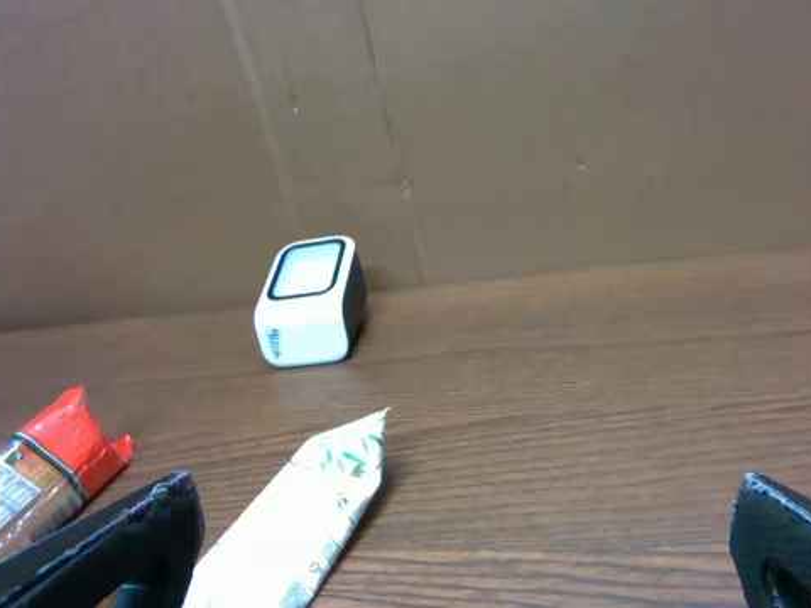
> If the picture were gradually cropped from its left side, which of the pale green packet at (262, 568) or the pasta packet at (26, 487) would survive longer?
the pale green packet
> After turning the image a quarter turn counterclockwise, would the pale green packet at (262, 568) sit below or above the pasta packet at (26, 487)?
above
